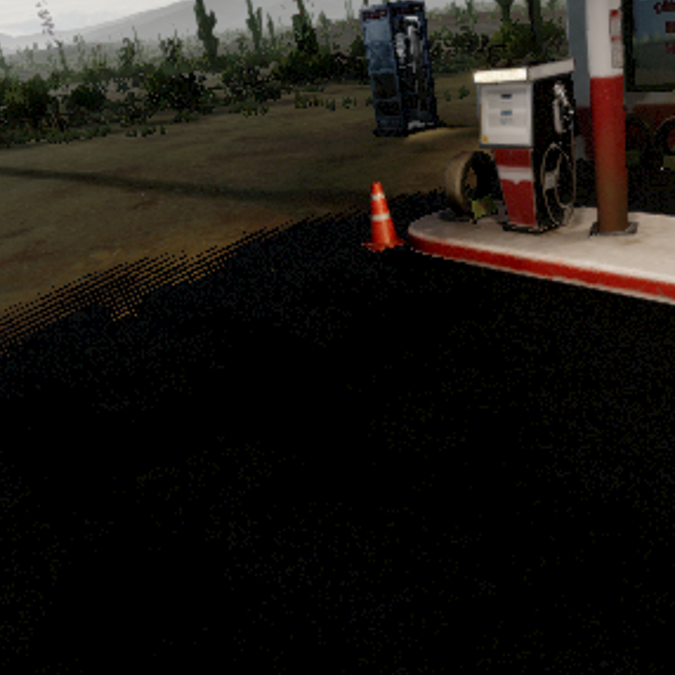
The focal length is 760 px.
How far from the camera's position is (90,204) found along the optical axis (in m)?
13.4

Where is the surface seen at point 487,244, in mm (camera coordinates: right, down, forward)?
(1423, -895, 6888)

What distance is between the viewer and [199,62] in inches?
3056

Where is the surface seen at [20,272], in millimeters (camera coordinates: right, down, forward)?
(-3835, -851, 9740)

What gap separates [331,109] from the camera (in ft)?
78.7

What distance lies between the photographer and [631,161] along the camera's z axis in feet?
32.1

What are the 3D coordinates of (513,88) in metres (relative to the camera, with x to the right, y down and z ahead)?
(1.58, -2.24, 6.46)

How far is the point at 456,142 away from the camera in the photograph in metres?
14.3

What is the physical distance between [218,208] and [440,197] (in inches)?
138

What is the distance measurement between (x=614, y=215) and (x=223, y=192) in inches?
315

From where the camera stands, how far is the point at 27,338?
24.2ft

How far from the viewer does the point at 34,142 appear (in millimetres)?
26306

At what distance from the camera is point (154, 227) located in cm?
1107

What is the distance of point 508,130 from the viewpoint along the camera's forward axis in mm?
6632
